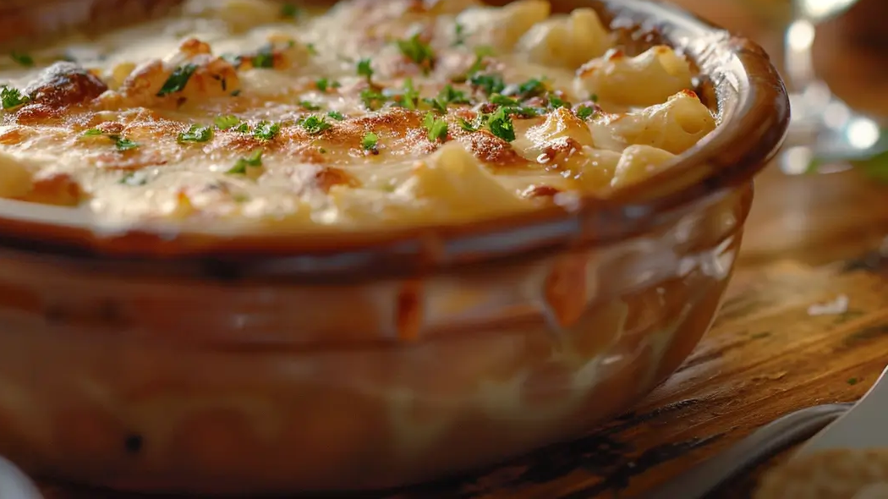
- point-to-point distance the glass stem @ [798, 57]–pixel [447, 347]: 12.4 in.
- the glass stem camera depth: 25.4 in.
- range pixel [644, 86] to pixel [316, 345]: 6.1 in.
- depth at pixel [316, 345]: 14.6 in.
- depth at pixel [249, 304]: 14.4 in.
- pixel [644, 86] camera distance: 19.1 in.
